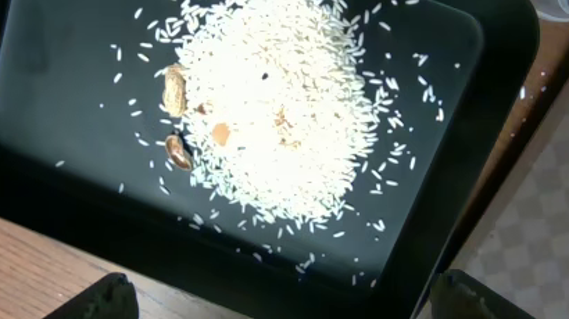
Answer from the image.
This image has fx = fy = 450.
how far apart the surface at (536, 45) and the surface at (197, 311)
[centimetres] 23.2cm
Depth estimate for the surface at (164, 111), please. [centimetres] 25.0cm
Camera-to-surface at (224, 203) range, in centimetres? 25.9cm
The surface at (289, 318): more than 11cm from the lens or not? Yes
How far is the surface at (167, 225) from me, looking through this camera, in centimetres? 26.7cm
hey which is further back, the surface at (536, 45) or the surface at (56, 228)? The surface at (56, 228)
